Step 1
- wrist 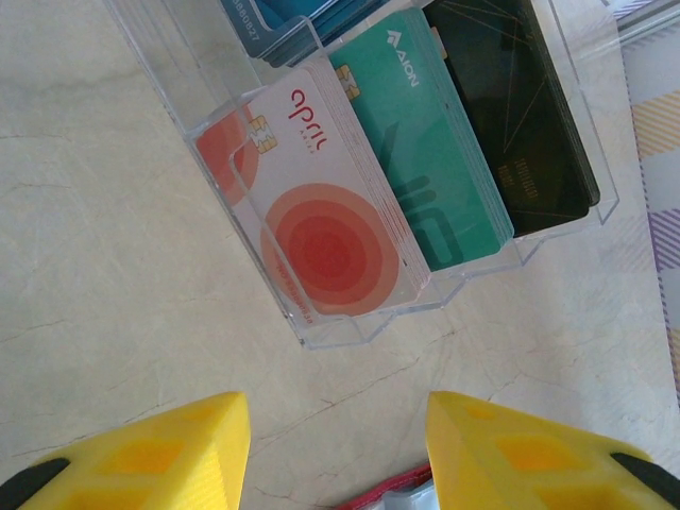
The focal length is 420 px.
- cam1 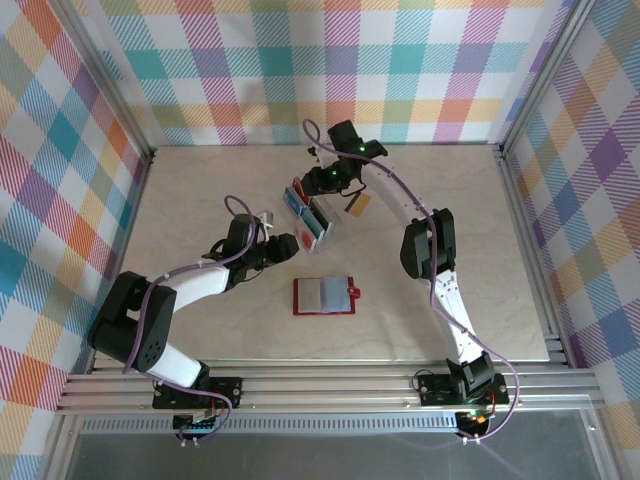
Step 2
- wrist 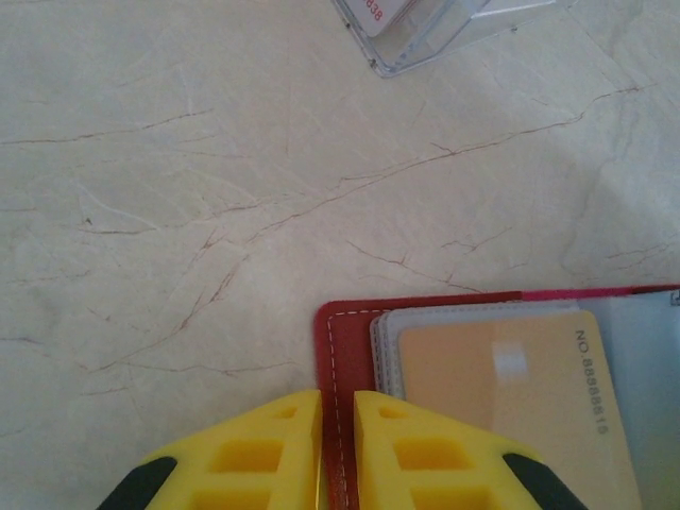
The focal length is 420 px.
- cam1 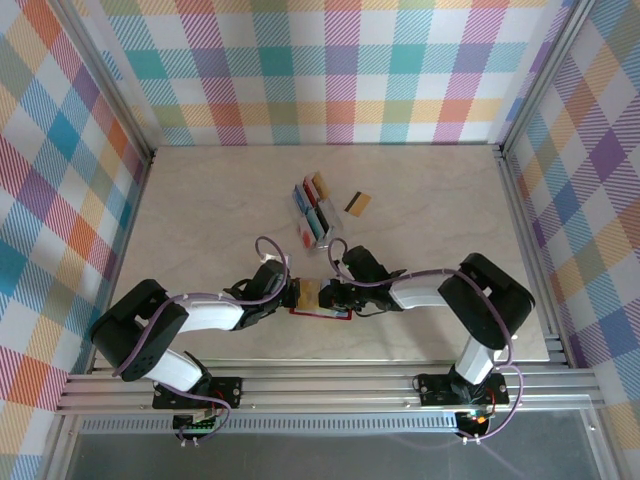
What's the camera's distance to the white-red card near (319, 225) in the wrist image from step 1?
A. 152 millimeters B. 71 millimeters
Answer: A
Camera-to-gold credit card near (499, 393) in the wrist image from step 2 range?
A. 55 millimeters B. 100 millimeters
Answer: B
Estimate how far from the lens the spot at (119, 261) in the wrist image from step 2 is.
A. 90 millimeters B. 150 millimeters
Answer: A
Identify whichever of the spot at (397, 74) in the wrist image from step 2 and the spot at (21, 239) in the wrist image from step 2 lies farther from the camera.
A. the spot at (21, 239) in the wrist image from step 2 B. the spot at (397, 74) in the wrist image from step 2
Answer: B
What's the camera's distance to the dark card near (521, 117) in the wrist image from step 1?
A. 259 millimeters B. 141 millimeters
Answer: B
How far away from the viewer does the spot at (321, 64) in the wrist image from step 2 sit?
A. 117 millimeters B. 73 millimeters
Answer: A
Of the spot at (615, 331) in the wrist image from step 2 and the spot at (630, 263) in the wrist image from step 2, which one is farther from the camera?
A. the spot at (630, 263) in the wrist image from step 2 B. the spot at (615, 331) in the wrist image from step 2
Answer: A
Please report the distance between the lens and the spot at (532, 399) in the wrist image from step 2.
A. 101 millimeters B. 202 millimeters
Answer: A
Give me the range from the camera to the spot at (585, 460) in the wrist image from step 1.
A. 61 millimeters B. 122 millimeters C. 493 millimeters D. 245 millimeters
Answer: A
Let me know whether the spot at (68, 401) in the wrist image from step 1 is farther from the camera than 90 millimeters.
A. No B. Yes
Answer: B
